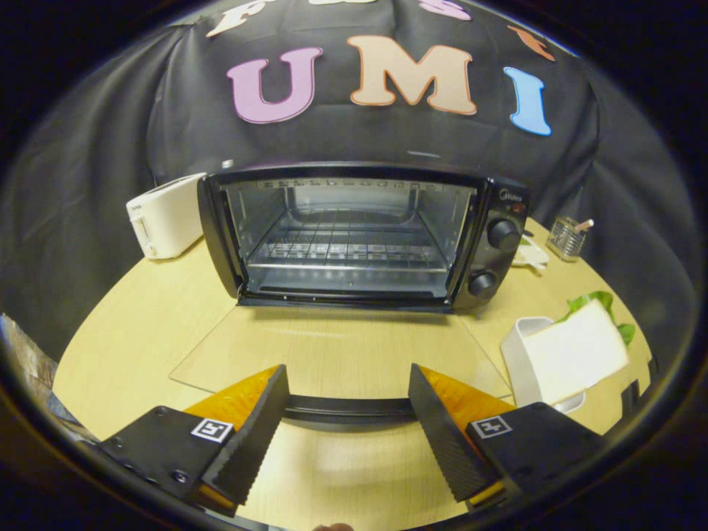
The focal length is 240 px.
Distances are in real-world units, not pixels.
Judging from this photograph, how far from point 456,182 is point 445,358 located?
0.215 meters

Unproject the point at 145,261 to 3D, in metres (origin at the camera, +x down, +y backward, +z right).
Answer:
(-0.017, -0.395, -0.469)

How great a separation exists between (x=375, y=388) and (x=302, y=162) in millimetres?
263

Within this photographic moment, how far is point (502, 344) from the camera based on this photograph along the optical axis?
0.244m

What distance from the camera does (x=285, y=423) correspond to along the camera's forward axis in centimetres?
17.7

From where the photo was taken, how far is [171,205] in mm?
369

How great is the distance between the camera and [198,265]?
384 mm

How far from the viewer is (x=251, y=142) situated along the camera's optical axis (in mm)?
583

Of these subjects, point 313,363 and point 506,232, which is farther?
point 313,363

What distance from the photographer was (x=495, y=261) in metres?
0.240

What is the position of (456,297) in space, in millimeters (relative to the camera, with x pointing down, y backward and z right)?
(44, -277, 126)

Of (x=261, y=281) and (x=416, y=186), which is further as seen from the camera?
(x=261, y=281)

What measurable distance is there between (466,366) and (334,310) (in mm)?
181

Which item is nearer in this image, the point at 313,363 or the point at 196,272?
the point at 313,363

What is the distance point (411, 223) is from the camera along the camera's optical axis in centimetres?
43.3

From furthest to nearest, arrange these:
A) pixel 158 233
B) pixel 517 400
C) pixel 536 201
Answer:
pixel 536 201, pixel 158 233, pixel 517 400

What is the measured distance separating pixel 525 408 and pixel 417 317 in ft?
0.752

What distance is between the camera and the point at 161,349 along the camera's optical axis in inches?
9.04

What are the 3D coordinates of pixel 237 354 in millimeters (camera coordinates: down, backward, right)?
(117, -240, -135)

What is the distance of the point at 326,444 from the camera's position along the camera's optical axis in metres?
0.160

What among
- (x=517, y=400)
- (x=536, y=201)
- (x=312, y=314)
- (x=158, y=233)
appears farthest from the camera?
(x=536, y=201)

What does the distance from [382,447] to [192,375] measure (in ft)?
0.737

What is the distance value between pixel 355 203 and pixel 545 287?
0.420 metres
